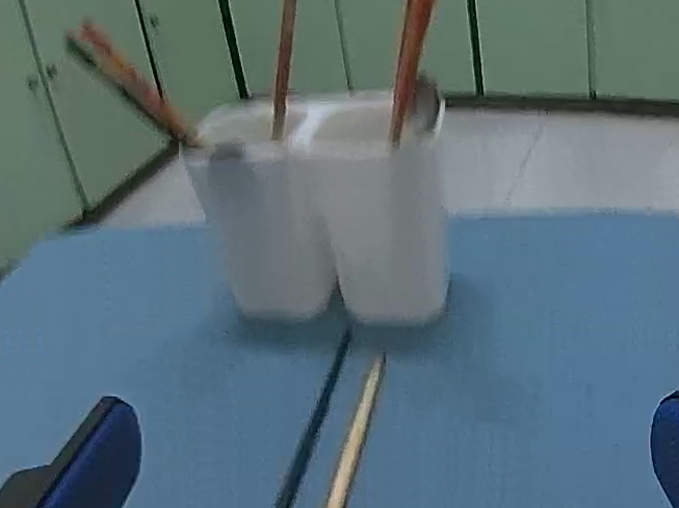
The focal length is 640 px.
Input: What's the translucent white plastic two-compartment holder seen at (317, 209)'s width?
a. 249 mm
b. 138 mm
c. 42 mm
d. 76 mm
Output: b.
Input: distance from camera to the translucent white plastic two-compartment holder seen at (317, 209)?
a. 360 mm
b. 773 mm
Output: a.
